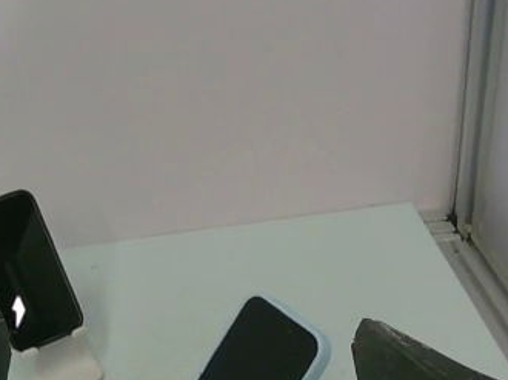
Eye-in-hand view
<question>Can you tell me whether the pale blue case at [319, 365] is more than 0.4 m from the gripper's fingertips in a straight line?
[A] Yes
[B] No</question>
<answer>B</answer>
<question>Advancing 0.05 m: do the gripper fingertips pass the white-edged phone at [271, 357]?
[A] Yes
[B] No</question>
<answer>B</answer>
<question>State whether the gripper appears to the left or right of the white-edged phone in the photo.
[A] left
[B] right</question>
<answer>A</answer>
